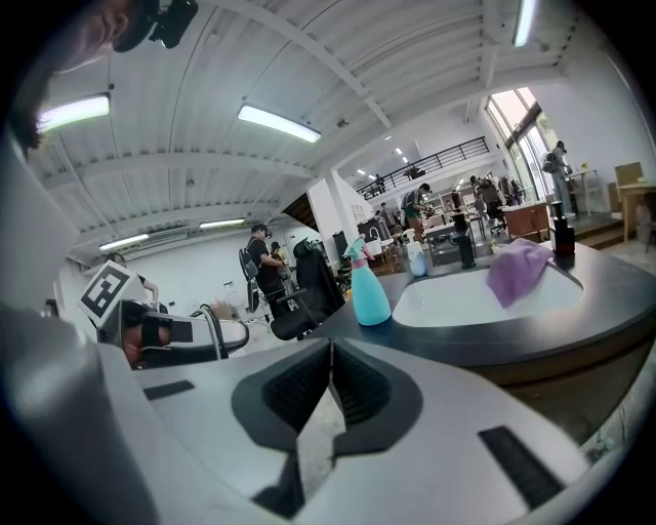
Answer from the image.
Camera-wise, point x=216, y=307 or the spot at x=366, y=288, which is closer?
The spot at x=366, y=288 is nearer.

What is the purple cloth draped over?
The purple cloth is draped over the edge of the white sink basin.

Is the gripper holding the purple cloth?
No, the gripper's jaws are empty and the cloth is at the sink.

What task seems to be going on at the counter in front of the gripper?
It looks like a cleaning task around the sink, though the gripper isn't holding anything yet.

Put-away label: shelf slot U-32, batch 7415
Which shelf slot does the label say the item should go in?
The label says it should go in shelf slot U-32.

